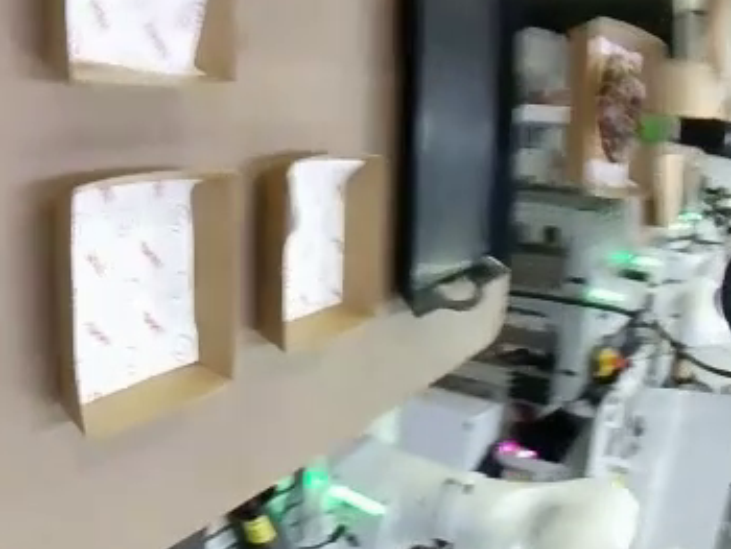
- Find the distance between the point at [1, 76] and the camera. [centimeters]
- Roughly 35.5 cm
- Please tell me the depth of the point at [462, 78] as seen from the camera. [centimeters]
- Roughly 81.2 cm
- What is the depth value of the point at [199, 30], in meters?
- Roughly 0.467 m
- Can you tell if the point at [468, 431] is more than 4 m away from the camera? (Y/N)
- N
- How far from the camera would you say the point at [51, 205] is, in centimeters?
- Roughly 39.6 cm
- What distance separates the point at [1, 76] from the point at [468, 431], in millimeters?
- Roughly 2095 mm
